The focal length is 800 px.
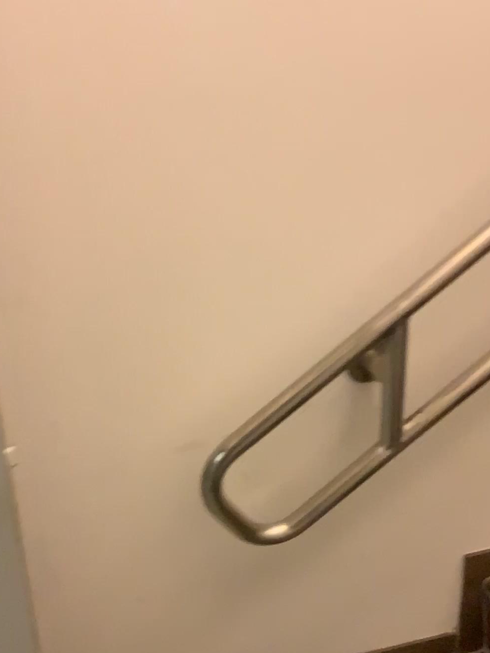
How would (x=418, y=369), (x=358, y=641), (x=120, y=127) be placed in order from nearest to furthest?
(x=120, y=127) → (x=418, y=369) → (x=358, y=641)

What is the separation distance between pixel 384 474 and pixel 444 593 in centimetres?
32

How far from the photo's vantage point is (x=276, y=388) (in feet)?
3.89

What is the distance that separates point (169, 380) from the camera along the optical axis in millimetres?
1134

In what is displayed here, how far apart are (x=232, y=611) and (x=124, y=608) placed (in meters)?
0.19

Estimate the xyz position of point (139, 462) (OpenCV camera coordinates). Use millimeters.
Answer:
(-156, 200, 1162)

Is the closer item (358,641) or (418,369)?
(418,369)

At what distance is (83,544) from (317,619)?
46cm

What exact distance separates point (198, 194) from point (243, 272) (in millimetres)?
129

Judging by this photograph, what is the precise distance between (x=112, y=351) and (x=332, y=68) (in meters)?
0.47

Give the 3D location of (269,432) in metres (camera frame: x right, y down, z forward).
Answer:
(0.04, 0.16, 1.21)

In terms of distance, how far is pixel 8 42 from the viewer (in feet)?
3.04

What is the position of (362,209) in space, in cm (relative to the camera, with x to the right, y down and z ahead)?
(16, -16, 114)

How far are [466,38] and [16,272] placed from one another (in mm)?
671

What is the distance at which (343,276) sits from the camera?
1.17m

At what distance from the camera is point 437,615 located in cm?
147

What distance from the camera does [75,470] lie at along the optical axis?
45.1 inches

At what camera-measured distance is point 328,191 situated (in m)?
1.11

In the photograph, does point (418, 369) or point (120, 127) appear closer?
point (120, 127)

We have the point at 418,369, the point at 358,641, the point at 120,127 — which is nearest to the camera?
the point at 120,127

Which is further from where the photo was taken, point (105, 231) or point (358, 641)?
point (358, 641)

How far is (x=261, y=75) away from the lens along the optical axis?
1029 mm

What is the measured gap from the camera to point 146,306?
3.56ft
